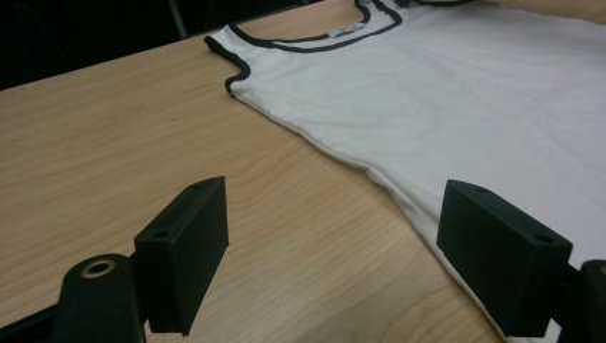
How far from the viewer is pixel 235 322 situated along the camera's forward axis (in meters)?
0.129

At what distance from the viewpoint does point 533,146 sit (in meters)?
0.185

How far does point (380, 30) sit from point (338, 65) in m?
0.109

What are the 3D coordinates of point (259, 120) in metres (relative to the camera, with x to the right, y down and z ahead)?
(-0.035, -0.042, 0.252)

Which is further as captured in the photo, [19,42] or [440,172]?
[19,42]

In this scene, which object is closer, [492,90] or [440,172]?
[440,172]

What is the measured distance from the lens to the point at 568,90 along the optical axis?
226mm

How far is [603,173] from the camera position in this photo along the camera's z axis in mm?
162

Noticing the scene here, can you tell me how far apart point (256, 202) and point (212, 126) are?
10.3 cm

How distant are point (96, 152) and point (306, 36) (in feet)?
0.921

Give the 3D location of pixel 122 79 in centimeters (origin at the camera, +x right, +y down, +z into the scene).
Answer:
(-21.5, -11.0, 36.7)

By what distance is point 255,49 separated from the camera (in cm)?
37.1

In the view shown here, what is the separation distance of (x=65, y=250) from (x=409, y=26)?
40.3cm

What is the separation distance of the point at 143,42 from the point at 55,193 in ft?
5.400

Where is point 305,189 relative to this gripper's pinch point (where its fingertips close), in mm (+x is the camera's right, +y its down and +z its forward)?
(-8, 3, 71)

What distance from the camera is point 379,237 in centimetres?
15.1

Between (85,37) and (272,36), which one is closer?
(272,36)

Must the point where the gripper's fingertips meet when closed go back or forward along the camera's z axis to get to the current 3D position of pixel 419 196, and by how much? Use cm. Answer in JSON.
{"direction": "forward", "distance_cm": 4.8}

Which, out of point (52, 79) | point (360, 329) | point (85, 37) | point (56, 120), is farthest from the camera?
point (85, 37)

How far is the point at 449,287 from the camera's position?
0.128 meters

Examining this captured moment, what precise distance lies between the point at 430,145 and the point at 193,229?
165 millimetres

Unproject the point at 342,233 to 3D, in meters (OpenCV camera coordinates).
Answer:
(0.020, 0.031, 0.156)

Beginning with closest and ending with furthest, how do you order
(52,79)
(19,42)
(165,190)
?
(165,190), (52,79), (19,42)

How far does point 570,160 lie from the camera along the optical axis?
172mm

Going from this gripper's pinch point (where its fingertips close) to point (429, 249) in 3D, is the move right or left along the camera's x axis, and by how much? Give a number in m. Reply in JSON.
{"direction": "right", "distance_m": 0.049}

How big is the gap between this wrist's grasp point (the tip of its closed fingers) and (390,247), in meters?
0.054

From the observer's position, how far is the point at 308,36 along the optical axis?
40.2 centimetres
